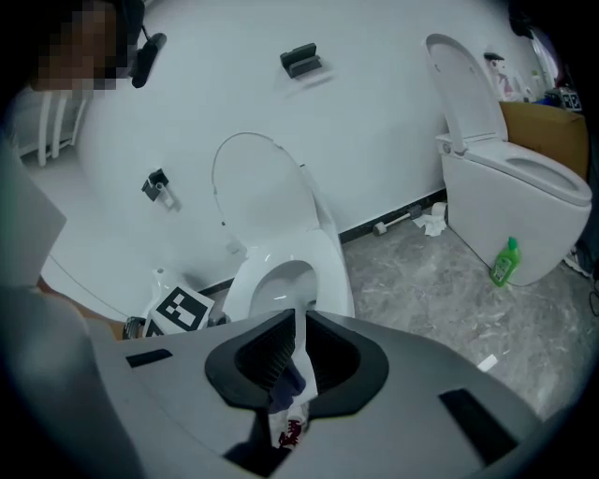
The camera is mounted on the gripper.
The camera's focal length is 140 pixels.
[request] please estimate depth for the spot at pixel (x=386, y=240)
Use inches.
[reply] Around 31.1 in
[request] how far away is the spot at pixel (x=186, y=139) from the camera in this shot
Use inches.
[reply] Around 22.6 in
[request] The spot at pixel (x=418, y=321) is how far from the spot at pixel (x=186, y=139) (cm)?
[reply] Around 143.3 cm
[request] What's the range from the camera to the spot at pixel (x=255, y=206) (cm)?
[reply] Around 48.9 cm
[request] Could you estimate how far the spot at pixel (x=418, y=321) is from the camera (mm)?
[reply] Around 411 mm
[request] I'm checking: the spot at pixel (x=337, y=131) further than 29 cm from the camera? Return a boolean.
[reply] True
